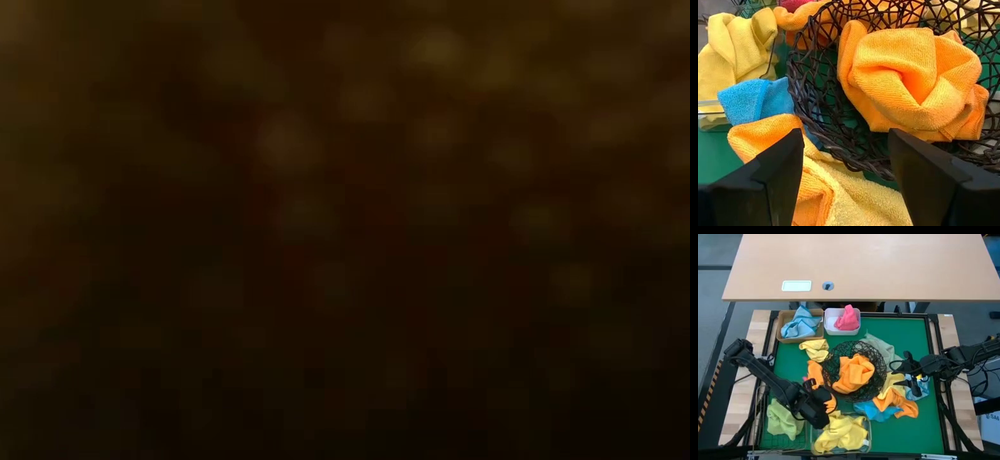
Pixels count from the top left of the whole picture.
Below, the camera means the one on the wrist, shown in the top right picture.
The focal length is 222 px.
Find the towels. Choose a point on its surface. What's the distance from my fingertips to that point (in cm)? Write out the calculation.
Where the fingertips would meet: at (847, 141), depth ≈ 10.9 cm
Towels: at (907, 76), depth ≈ 24.9 cm
Ahead = object depth - fingertip depth = 24.9 - 10.9 = 14.0 cm
Right of the fingertips ≈ 8.2 cm
Down from the fingertips ≈ -4.9 cm
Distance = √(ahead² + right² + down²) = √(14.0² + 8.2² + (-4.9)²) = 16.9 cm
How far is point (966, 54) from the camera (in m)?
0.250
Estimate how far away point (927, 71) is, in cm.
23.9
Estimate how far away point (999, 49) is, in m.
0.317
